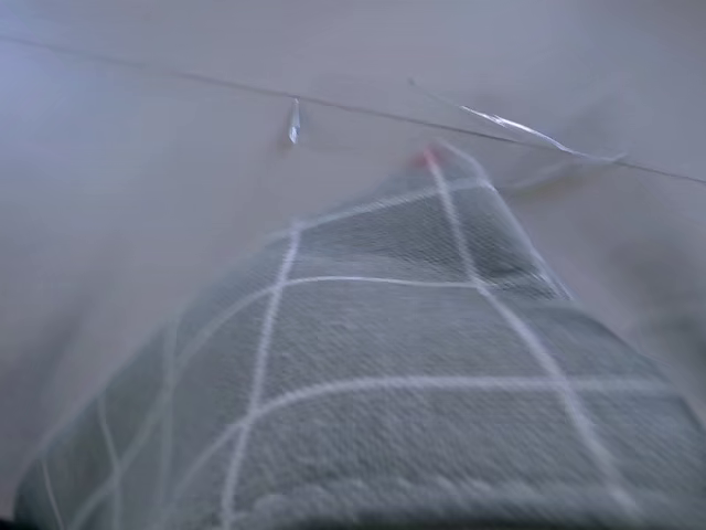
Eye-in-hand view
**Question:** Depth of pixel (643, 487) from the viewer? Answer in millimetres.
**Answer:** 51 millimeters

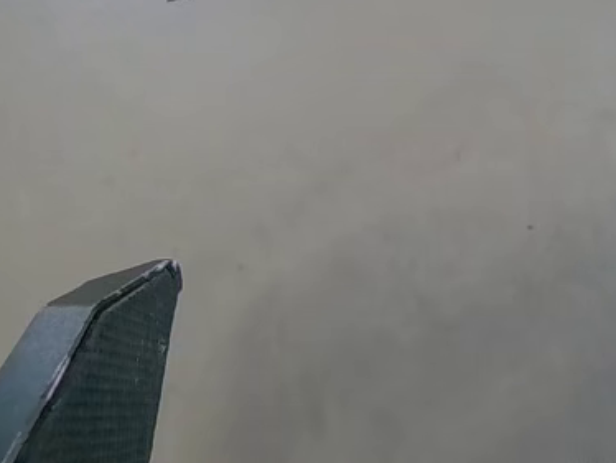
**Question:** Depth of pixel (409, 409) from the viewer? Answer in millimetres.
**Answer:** 117 millimeters

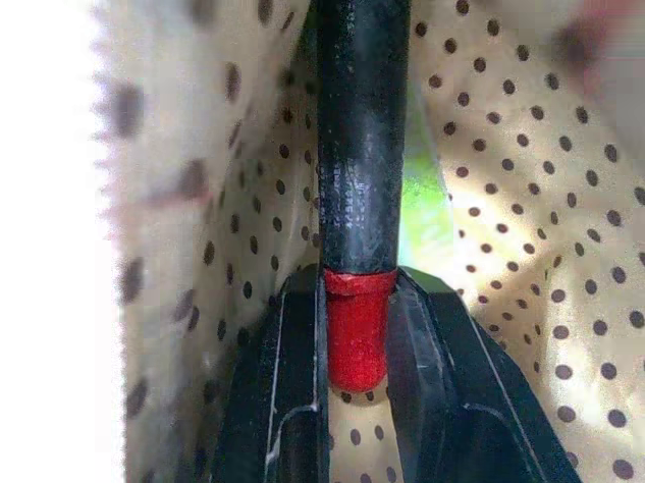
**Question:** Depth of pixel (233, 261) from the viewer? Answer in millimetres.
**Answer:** 76 millimeters

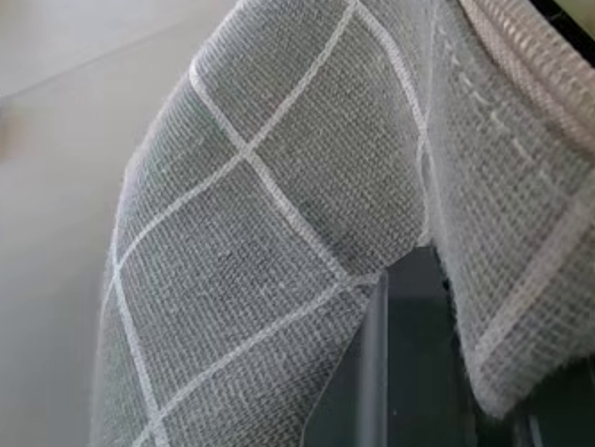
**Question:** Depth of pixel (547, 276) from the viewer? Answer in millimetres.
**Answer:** 58 millimeters

